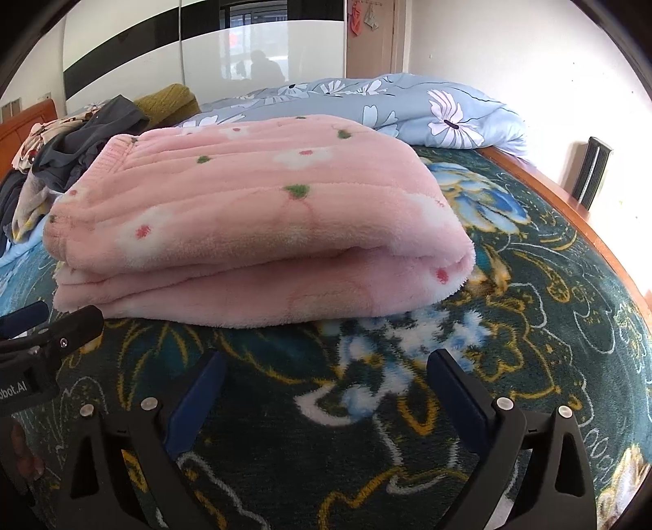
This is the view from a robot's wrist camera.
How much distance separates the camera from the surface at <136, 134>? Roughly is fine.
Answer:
32 cm
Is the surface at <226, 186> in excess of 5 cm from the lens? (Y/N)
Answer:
Y
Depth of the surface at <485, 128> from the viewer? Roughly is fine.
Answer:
35 cm
